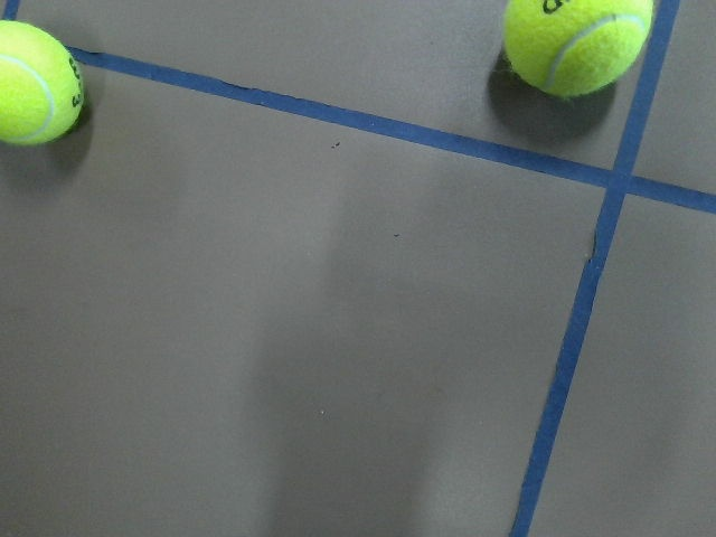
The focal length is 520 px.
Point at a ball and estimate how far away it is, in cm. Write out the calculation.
Position in the image: (567, 47)
Edge pixels: (505, 48), (641, 48)
Size in the image = 641 - 505 = 136 px
Physical size ≈ 6.2 cm
Distance from the camera = focal length * physical size / size in the image = 520 * 6.2 / 136 = 23.7 cm
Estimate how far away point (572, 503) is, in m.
0.280
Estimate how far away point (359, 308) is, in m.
0.302
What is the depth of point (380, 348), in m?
0.299
